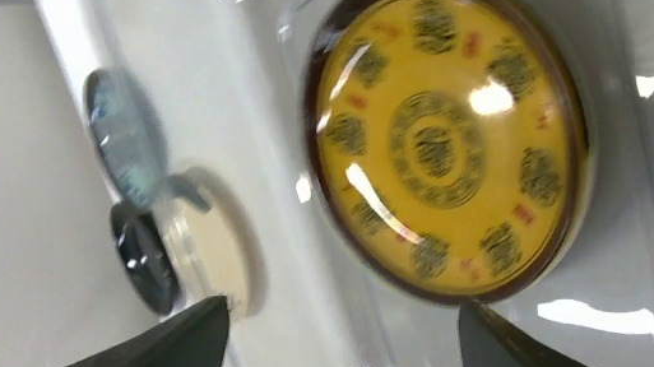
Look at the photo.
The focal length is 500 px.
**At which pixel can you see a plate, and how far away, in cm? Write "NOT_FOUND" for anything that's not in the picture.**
445,148, 23cm

